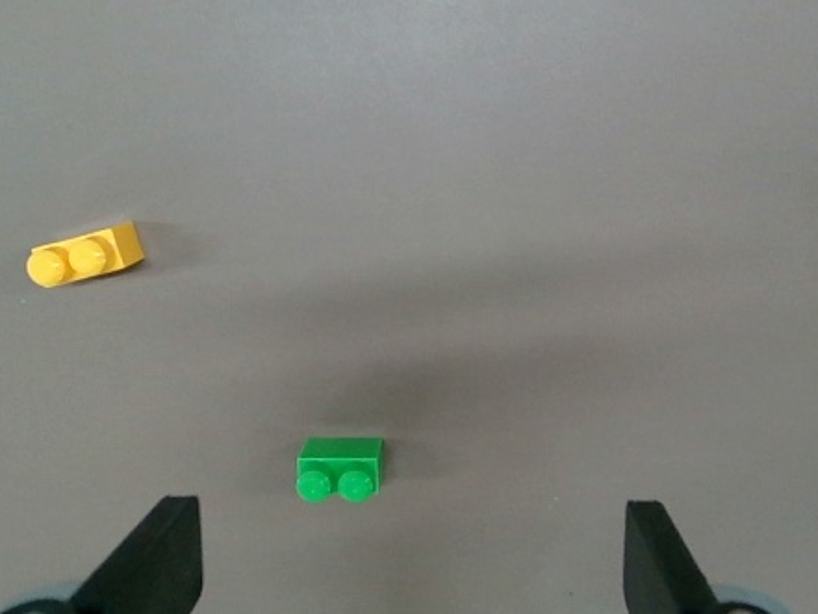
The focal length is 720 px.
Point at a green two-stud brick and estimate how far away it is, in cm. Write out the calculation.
Location: (334, 466)
Endpoints: (297, 470), (381, 470)
Apparent size = 381 - 297 = 84 px
Real size ≈ 6.4 cm
Distance = focal length * real size / apparent size = 720 * 6.4 / 84 = 54.9 cm
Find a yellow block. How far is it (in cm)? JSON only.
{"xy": [91, 255], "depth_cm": 51.4}
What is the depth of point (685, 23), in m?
0.541
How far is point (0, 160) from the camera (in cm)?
54.8
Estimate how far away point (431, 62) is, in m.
0.542
